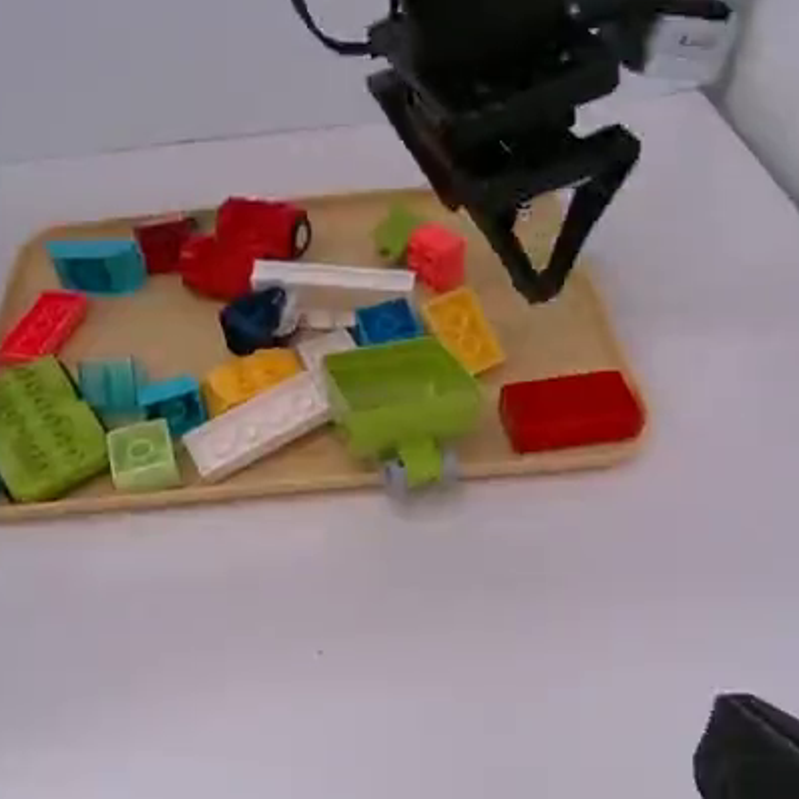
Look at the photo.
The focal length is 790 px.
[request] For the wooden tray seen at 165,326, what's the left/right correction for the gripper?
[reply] left by 105 mm
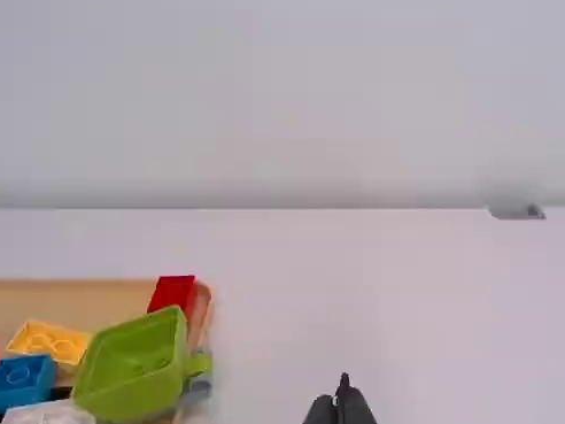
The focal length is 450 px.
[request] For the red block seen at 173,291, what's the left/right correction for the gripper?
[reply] left by 139 mm
